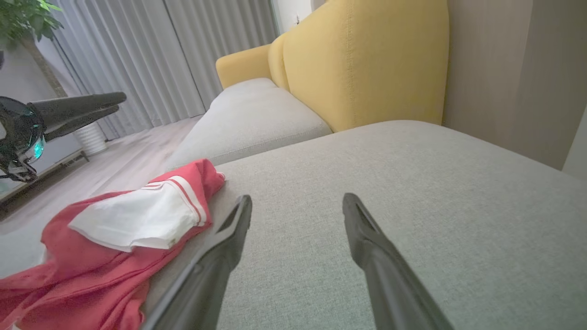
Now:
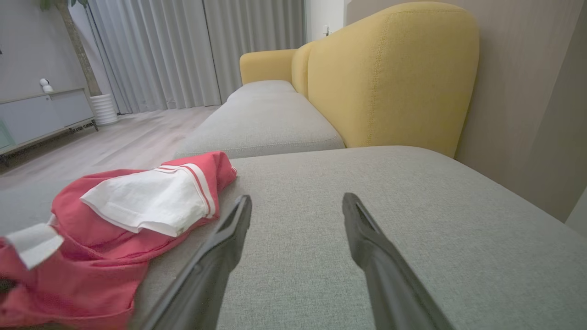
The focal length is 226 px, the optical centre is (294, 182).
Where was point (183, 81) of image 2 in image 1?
[164, 96]
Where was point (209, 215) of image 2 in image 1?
[200, 223]
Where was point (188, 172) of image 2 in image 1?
[174, 184]
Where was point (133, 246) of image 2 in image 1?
[129, 266]
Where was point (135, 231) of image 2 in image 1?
[128, 250]
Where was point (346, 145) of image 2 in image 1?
[332, 130]
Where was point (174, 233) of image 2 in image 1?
[166, 246]
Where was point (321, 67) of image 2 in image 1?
[296, 57]
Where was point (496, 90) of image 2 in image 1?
[472, 49]
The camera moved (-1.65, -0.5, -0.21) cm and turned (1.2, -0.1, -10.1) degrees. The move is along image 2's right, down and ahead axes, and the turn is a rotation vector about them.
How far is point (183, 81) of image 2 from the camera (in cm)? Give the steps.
Match in image 1: (164, 96)
Lens distortion: small
With the camera's turn undone = (164, 96) rotated by (-1.2, 0.1, 10.1) degrees = (182, 80)
Parallax in x = 182 - 183 = -1 px, too small to triangulate
Depth by eye ~ 349.6 cm
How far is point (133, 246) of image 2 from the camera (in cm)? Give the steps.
Match in image 1: (129, 266)
Lens distortion: small
With the camera's turn undone = (129, 266) rotated by (-1.2, 0.1, 10.1) degrees = (116, 241)
Parallax in x = 116 - 133 = -17 px
Pixels from centre = 116 - 294 = -178 px
Depth = (focal length * move right - pixels from centre * move ahead) / parallax = (226 * (-1.65) - (-178) * (-0.21)) / (-17) = (-372.9 - 37.38) / (-17) = -410.28 / (-17) = 24.1 cm
